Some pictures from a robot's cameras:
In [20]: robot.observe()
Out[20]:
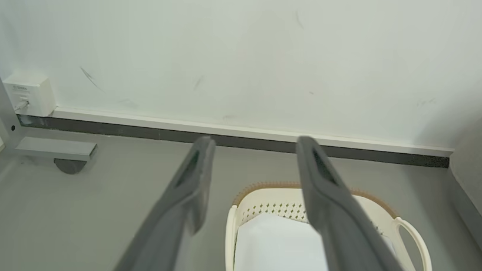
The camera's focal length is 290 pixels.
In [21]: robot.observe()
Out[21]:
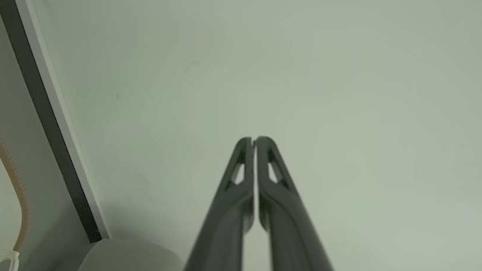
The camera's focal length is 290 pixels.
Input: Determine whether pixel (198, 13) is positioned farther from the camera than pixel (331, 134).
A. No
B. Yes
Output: A
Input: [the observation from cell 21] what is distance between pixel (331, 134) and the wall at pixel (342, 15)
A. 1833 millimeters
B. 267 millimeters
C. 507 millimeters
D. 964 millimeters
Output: B
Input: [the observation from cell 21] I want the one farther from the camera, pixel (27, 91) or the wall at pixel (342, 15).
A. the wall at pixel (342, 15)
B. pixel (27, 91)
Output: B
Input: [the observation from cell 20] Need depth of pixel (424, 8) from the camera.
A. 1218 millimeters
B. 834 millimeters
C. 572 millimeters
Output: C
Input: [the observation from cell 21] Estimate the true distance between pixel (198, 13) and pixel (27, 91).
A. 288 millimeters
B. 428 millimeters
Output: B
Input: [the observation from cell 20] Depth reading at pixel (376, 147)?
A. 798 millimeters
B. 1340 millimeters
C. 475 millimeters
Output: A
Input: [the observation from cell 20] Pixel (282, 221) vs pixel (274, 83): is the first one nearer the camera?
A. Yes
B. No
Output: A
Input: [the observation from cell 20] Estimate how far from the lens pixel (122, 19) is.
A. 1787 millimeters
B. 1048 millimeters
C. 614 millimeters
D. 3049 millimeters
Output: C
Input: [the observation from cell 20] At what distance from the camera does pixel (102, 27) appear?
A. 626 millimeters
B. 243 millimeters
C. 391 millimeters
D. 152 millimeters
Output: A
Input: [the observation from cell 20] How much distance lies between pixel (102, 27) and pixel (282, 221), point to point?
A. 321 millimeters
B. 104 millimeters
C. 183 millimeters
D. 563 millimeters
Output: D
